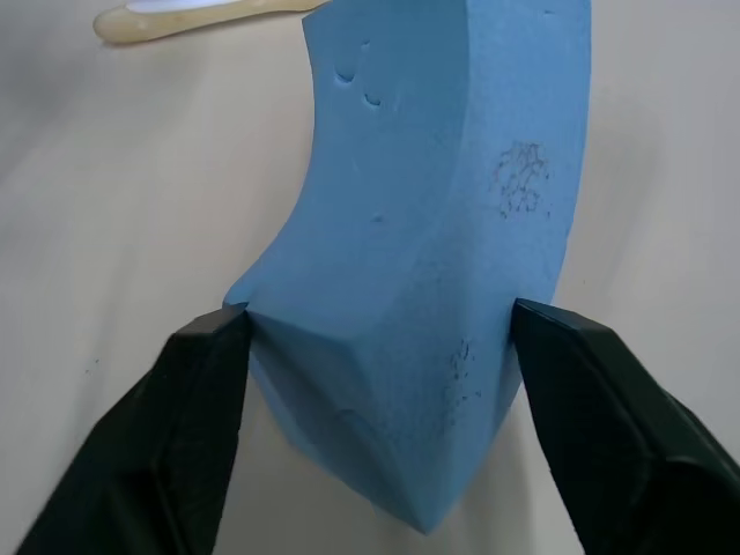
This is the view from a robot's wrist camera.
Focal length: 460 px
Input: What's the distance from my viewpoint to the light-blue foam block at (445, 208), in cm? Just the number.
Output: 7.9
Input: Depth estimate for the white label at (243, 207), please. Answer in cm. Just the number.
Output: can't see any white label
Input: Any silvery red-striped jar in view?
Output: no
